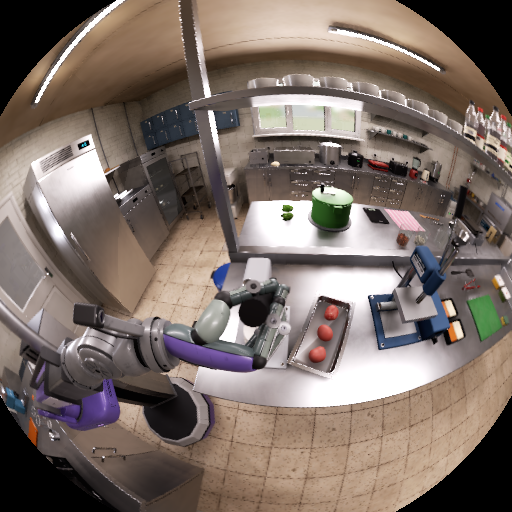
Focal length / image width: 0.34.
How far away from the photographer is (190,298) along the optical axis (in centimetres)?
186.8

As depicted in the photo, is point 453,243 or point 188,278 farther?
point 188,278

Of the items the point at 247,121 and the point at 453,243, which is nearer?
the point at 453,243

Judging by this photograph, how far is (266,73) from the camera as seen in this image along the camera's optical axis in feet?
5.341

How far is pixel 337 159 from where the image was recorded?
2045 mm

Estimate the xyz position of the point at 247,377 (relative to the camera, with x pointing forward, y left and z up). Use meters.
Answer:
(0.508, 0.029, -0.421)

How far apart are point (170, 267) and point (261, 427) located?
2.195m

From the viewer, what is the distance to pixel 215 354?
138 millimetres

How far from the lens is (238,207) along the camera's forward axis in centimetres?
297.7

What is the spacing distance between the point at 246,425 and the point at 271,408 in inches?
9.73

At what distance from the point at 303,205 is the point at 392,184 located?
6.587 feet

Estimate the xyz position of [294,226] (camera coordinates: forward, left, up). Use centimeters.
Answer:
(110.6, -24.9, 19.1)

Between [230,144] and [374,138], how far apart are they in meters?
2.513

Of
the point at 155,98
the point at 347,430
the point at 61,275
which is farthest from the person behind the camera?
the point at 155,98

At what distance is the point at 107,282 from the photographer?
53.79 inches

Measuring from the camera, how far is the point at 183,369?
127.5cm

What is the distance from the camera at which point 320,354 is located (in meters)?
0.497

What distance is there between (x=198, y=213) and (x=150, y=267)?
1.638 m

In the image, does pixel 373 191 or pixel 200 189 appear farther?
pixel 200 189

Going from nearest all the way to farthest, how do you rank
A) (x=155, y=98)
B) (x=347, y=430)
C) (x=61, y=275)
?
(x=347, y=430), (x=61, y=275), (x=155, y=98)

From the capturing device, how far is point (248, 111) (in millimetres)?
2138

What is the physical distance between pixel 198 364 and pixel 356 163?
2816mm

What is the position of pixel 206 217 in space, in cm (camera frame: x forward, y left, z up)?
(316.8, 93.3, 72.5)
